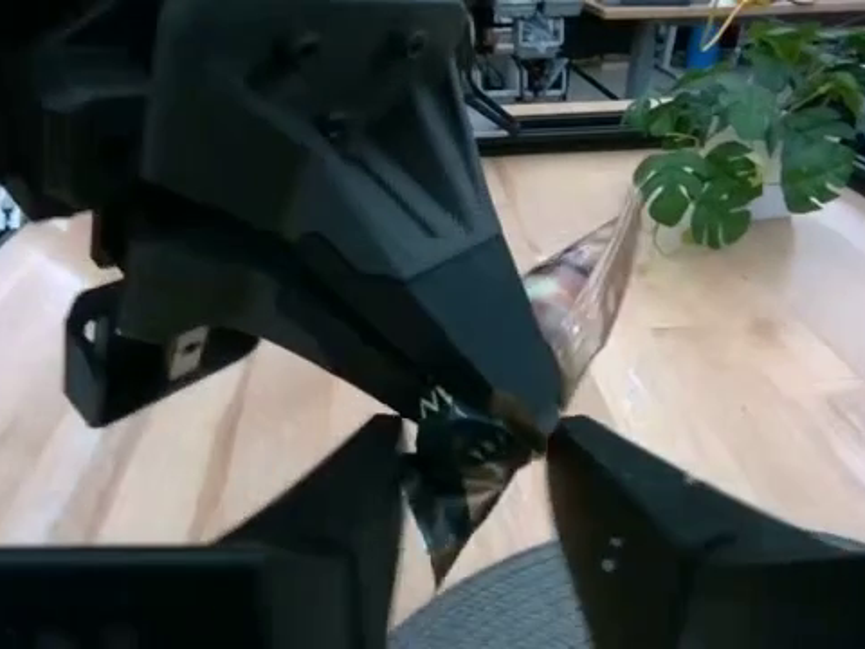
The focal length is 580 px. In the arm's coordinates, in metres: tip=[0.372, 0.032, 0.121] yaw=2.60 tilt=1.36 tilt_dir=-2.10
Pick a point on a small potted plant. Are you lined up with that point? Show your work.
Small potted plant: pixel (759, 119)
Where the gripper would land if it went straight down: (476, 425)
Gap right in the picture ≈ 0.212 m
Gap up in the picture ≈ 0.318 m
Picture right, in the arm's axes = (cos(yaw), sin(yaw)) = (cos(2.60), sin(2.60)) = (-0.857, 0.516)
Picture up, in the arm's axes = (-sin(yaw), cos(yaw)) = (-0.516, -0.857)
Move = gap right × picture right + gap up × picture up = 0.212 × (-0.857, 0.516) + 0.318 × (-0.516, -0.857) = (-0.346, -0.163) m
Goal = tip + move = (0.372, 0.032) + (-0.346, -0.163) = (0.026, -0.131) m
Distance to move = √((-0.346)² + (-0.163)²) = 0.382 m
Lined up (within 0.02 m)? 0.382 ≥ 0.02, so no
